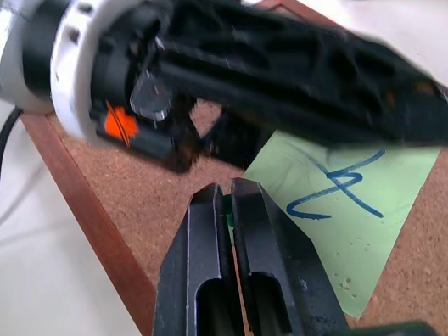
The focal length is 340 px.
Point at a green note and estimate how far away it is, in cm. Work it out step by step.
Position in the image: (350, 200)
Edge pixels: (251, 165), (397, 234)
Apparent size = √((397 - 251)² + (234 - 165)²) = 161 px
True size ≈ 4.8 cm
Depth = focal length · true size / apparent size = 340 · 4.8 / 161 = 10.1 cm
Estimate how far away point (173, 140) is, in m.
0.098
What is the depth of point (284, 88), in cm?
8.7
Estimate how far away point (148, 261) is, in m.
0.202
